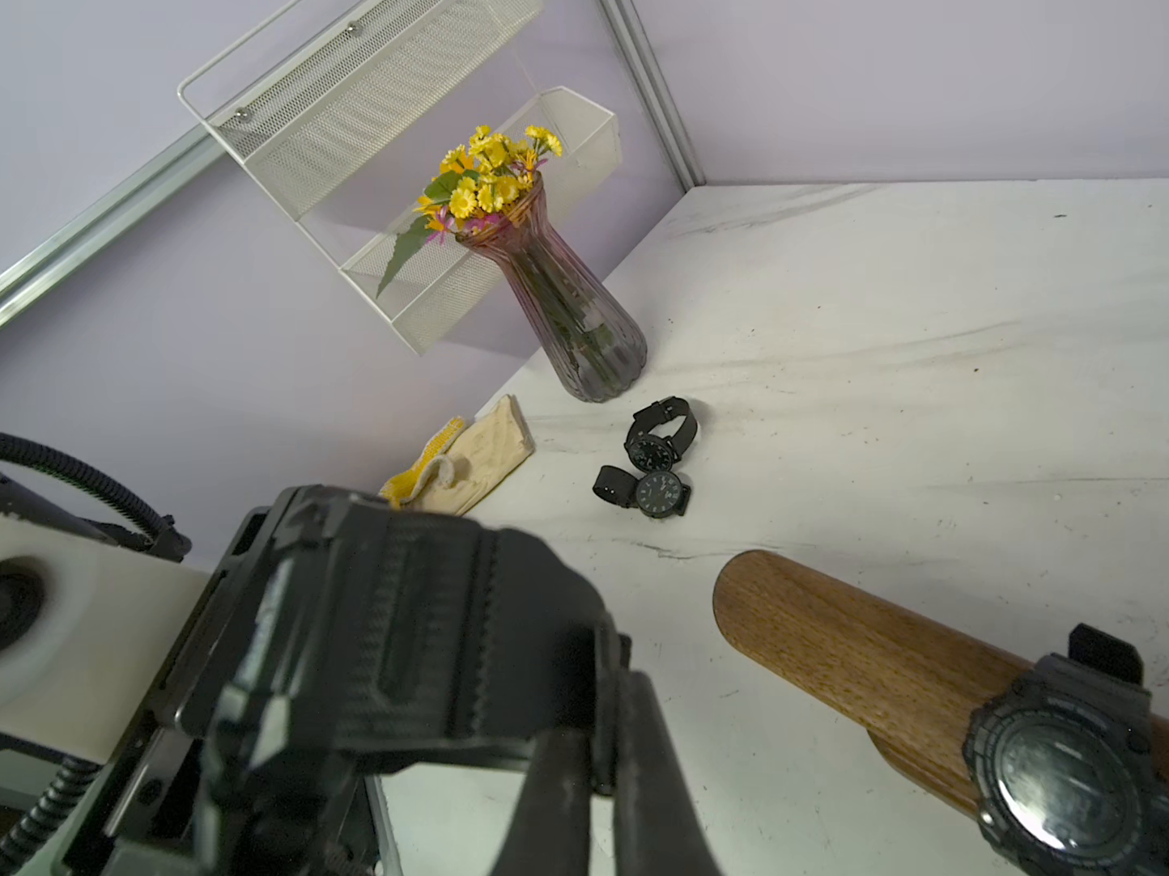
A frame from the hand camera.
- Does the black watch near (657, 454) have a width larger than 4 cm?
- Yes.
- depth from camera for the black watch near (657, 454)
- 46.8 cm.
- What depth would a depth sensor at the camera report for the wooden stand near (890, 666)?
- 22.2 cm.
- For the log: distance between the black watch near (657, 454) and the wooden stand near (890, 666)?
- 26.1 cm.
